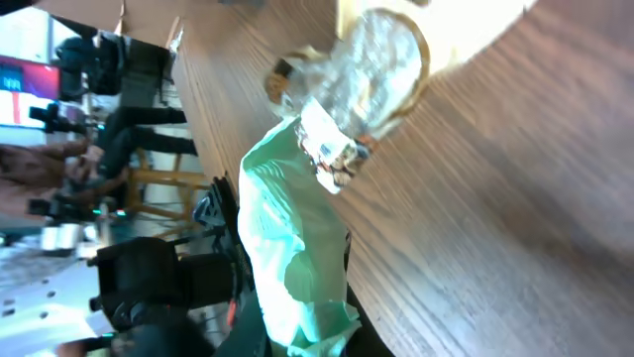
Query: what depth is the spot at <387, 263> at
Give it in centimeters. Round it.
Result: It's roughly 26 cm from the lens.
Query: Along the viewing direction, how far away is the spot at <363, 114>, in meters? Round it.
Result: 0.25 m from the camera.
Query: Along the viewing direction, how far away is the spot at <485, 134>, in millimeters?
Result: It's 206 mm away.
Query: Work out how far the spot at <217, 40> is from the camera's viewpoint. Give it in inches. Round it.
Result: Close to 22 in.
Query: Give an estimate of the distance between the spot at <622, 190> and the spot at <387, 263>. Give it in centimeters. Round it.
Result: Approximately 15 cm.
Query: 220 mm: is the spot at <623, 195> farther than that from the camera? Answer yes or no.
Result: no
